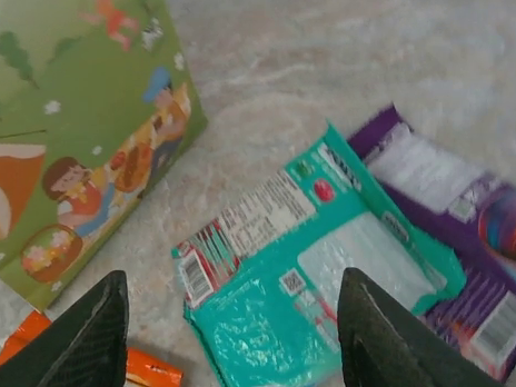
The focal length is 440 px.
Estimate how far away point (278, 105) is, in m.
0.404
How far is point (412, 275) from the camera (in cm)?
24.2
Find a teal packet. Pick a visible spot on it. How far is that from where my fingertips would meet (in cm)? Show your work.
Where the fingertips would meet: at (234, 293), depth ≈ 9.5 cm
Teal packet: at (259, 271), depth ≈ 26.9 cm
Forward = object depth − fingertip depth = 26.9 − 9.5 = 17.4 cm
Right of the fingertips ≈ 1.9 cm
Down from the fingertips ≈ 5.0 cm
Straight-line distance = √(forward² + right² + down²) = √(17.4² + 1.9² + 5.0²) = 18.2 cm
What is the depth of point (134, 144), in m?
0.320
